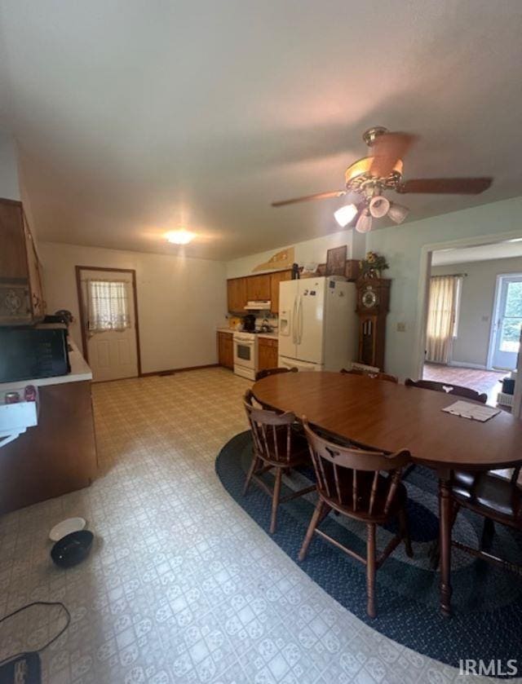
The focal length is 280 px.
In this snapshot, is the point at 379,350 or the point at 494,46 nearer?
the point at 494,46

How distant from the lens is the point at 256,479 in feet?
6.86

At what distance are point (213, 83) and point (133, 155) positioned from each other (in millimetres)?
913

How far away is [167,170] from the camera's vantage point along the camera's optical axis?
7.18 ft

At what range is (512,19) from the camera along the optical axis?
1.03 metres

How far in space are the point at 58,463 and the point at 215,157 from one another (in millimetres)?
2580

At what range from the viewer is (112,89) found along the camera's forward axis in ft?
4.59

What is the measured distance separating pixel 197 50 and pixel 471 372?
22.7 ft

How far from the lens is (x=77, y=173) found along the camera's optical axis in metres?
2.22

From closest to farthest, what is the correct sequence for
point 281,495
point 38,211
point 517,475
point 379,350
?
point 517,475
point 281,495
point 38,211
point 379,350

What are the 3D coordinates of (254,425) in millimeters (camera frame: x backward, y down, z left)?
(-1910, 565, 47)

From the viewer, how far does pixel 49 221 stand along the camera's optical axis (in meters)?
3.42

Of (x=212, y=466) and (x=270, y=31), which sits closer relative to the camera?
(x=270, y=31)

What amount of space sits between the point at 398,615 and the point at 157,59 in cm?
275

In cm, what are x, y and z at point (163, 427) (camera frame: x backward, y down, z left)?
(-332, 101, 115)

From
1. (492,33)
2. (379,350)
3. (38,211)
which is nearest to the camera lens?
(492,33)

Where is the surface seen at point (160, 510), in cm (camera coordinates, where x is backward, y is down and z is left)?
(-201, 120, 72)

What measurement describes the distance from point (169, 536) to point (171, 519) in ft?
0.46

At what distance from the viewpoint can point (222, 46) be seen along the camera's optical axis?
117 cm

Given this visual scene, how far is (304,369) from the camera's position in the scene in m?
4.00

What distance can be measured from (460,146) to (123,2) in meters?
2.01

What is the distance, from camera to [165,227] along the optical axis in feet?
12.1

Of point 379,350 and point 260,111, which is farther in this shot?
point 379,350
